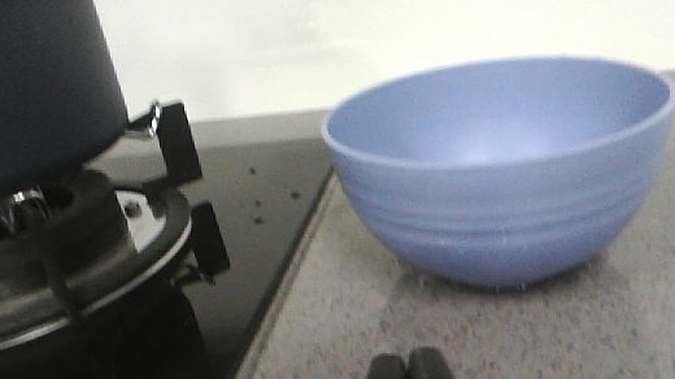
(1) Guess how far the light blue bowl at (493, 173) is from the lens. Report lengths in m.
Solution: 0.211 meters or so.
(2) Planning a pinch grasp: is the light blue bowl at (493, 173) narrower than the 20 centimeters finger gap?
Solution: Yes
